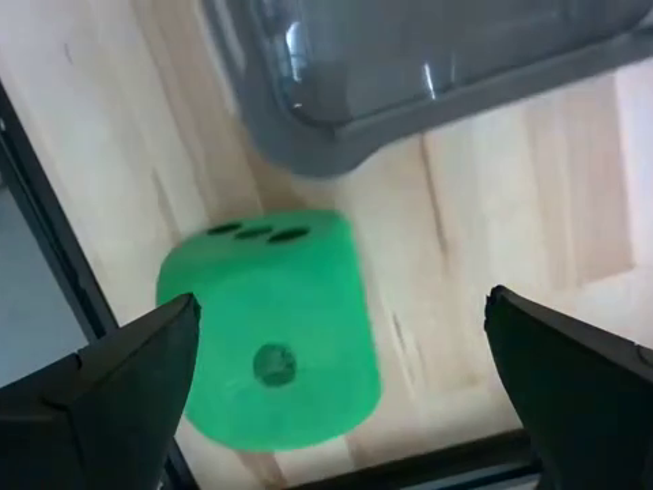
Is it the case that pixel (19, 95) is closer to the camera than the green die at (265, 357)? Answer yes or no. no
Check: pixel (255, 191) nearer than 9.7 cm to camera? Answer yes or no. no
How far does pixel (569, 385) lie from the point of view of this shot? 8.4 cm
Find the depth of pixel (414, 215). 22.6 cm
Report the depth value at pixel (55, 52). 19.5 cm
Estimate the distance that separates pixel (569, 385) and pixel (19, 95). 24.4 cm
